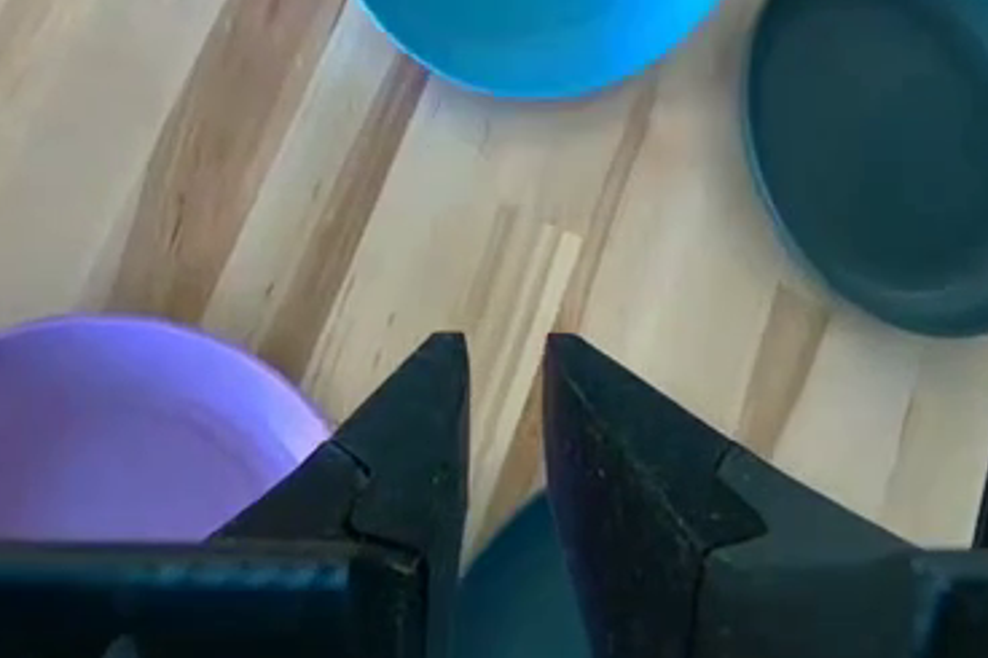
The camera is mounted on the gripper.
In terms of the image's left and right, which way does the grey plate at [922, 119] go to reach the purple plate at [92, 428]?
left
The purple plate at [92, 428] won't move. To reach it, does the grey plate at [922, 119] go up or down in the image?
down
Does a forward move of 20 centimeters take the gripper's fingertips past the purple plate at [92, 428]?
yes
If the gripper travels 20 centimeters the way it's pointing, do its fingertips pass the point level with the grey plate at [922, 119]?
no
